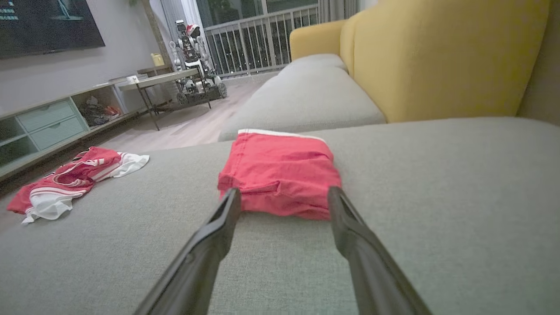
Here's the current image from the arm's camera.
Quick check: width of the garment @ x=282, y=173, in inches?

Probably around 5.9 in.

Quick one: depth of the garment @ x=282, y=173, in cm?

Maybe 25.9 cm.

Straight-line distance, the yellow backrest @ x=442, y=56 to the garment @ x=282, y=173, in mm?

That's roughly 536 mm.

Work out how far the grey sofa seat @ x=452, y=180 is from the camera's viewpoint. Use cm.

Depth: 26.8 cm.

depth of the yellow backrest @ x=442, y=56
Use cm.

50.1 cm from the camera.

